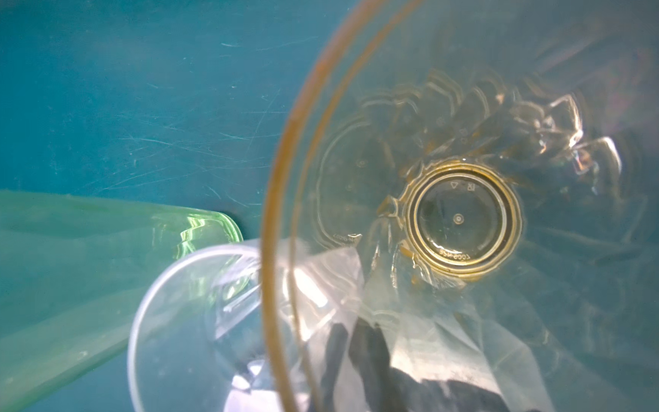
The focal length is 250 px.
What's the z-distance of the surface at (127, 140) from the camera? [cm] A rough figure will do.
approximately 24 cm
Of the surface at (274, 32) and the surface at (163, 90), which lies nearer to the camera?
the surface at (274, 32)
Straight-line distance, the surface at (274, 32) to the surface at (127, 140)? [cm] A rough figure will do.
approximately 17 cm
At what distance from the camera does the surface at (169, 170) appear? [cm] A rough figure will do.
approximately 22 cm
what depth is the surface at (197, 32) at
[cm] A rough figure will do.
approximately 22 cm
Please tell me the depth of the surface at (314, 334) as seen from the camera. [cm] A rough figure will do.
approximately 15 cm
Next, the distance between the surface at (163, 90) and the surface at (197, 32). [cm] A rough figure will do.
approximately 5 cm
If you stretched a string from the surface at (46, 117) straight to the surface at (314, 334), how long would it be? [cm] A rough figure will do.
approximately 36 cm
